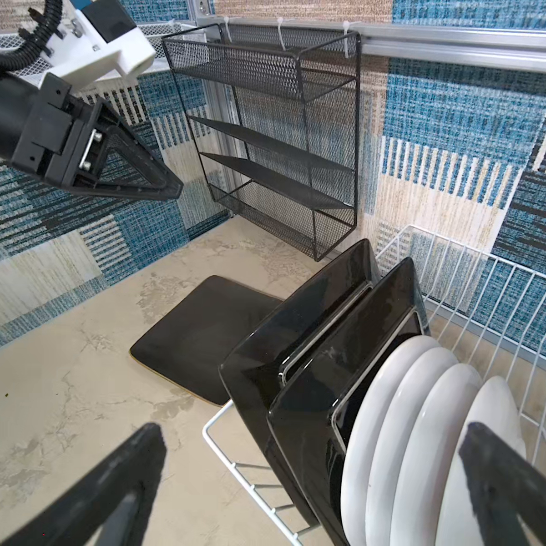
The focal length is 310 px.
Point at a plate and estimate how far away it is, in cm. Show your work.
Position in the image: (432, 444)
Edges: (406, 448), (450, 461)
Apparent span = sqrt((450 - 406)^2 + (461 - 448)^2) = 46 px
Physical span: about 3.3 cm
Depth = focal length * physical span / apparent span = 310 * 3.3 / 46 = 22.2 cm
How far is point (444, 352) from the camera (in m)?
0.310
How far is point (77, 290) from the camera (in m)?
0.670
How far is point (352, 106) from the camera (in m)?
0.516
